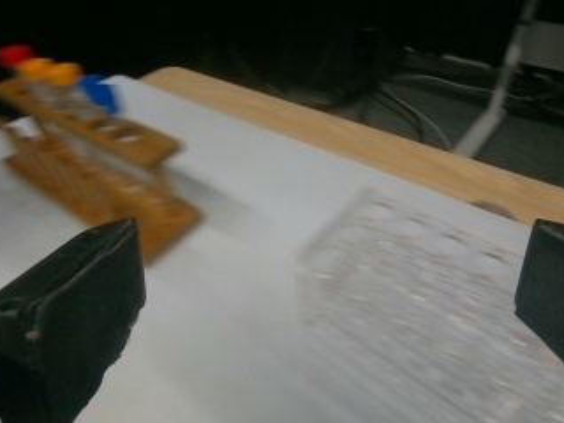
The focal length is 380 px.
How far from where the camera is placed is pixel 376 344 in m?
0.25

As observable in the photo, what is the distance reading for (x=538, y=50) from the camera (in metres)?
1.35

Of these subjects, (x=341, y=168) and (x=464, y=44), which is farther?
(x=464, y=44)

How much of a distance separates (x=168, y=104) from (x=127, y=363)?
36.1cm

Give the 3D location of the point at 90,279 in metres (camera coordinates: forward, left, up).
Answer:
(0.068, 0.034, -0.012)

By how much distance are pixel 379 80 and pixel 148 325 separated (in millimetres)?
1688

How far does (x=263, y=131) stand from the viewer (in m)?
0.46

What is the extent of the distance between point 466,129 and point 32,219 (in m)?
1.55

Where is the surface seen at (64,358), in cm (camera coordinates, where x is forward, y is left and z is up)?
(6.1, 3.5, -2.3)

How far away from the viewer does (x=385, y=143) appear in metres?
0.45

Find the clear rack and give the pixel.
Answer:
(430, 291)

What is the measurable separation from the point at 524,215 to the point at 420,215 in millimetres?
183

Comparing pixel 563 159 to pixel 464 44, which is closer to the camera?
pixel 563 159

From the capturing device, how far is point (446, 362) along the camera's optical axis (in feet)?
0.78

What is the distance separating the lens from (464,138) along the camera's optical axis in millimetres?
1445

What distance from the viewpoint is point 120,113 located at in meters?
0.50

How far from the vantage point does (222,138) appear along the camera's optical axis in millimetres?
447

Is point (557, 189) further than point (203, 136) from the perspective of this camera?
No
